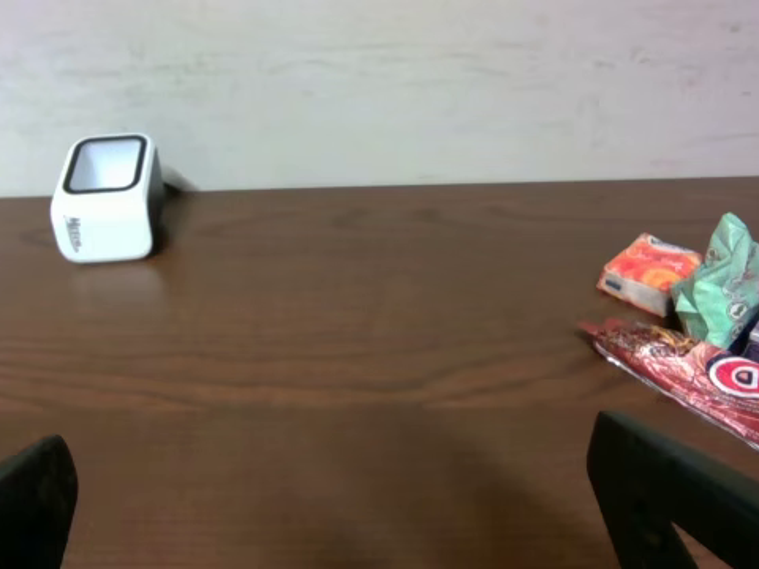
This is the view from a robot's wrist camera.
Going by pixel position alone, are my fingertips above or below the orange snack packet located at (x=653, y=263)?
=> The fingertips appear below the orange snack packet located at (x=653, y=263) in the 2D image.
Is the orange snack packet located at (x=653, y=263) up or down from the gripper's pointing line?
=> It's down in the gripper's frame.
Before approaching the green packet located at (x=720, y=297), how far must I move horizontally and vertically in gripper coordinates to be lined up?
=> Move 10.3 in to the right and 3.0 in down.
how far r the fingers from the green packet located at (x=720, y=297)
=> 13.9 in.
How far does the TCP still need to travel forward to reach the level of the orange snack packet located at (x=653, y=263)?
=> 11.5 in along the approach axis.
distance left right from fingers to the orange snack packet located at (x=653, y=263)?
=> Maybe 10.1 in to the right.
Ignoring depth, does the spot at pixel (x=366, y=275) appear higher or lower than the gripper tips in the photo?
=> In the photo, the spot at pixel (x=366, y=275) appears higher than the gripper tips.
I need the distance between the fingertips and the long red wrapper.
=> About 12.4 in.
